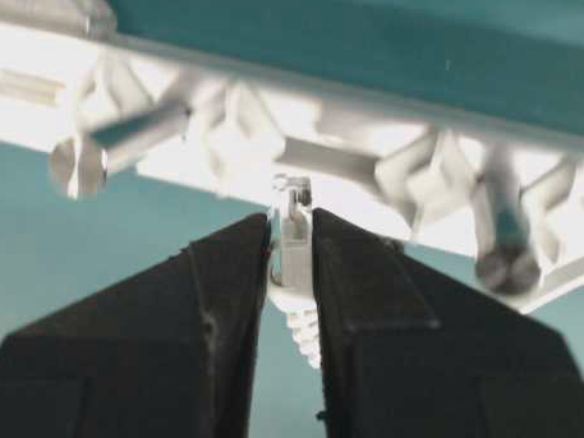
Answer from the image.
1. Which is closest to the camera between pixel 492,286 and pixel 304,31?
Pixel 492,286 is nearer the lens.
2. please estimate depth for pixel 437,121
The camera is 7.7 inches from pixel 437,121.
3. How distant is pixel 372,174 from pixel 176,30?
roughly 2.8 inches
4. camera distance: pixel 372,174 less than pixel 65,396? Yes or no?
No
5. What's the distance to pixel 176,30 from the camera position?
Somewhere near 9.1 inches.
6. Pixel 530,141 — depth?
It's roughly 7.5 inches from the lens.
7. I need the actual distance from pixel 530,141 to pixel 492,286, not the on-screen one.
Straight line: 2.2 inches.
